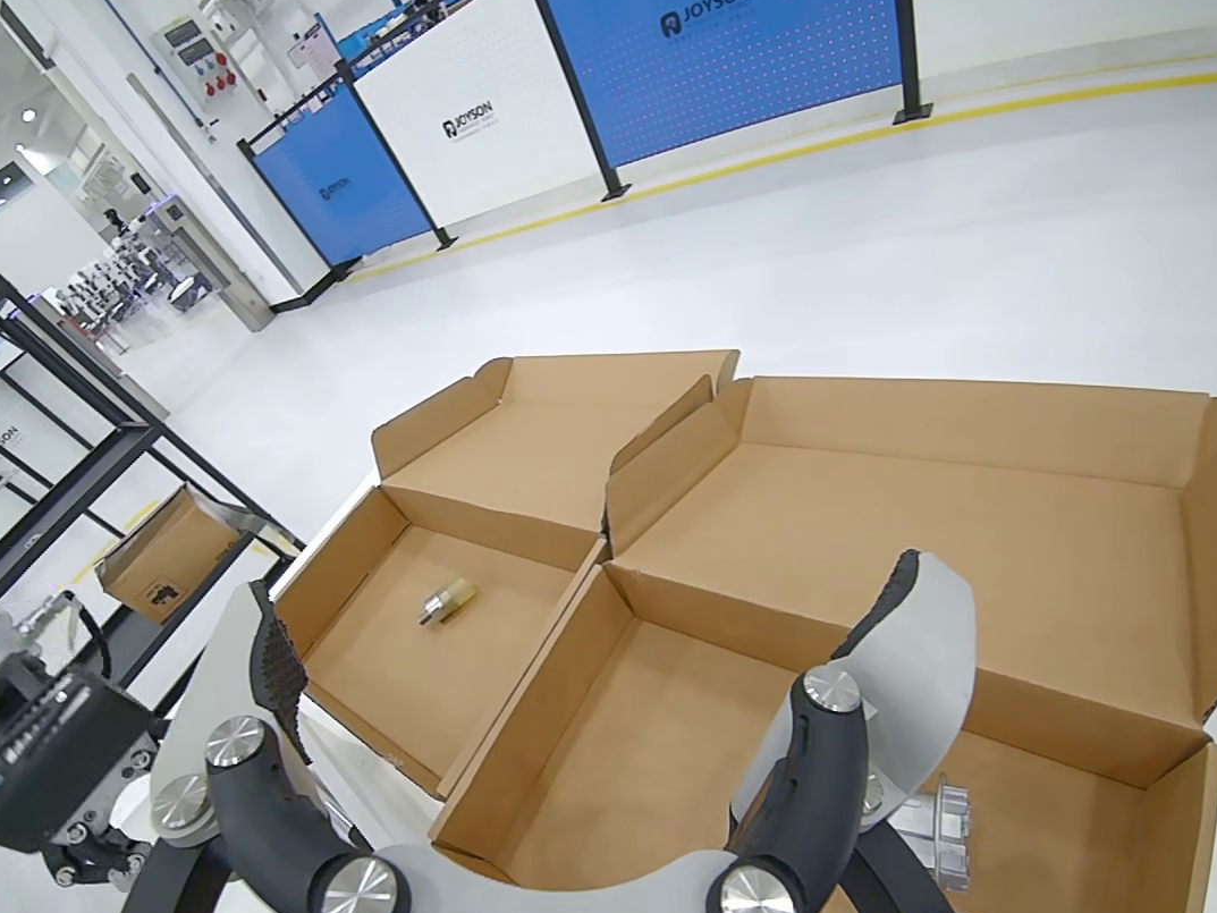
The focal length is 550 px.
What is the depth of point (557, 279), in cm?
262.7
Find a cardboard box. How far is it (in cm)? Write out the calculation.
Pixel: (170, 554)
Endpoints: (146, 519), (206, 579)
Apparent span = sqrt((206 - 146)^2 + (579 - 519)^2) = 85 px
Physical span ≈ 20.4 cm
Distance = focal length * physical span / apparent span = 550 * 20.4 / 85 = 132.0 cm
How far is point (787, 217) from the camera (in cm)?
211.2
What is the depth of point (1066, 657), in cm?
24.7
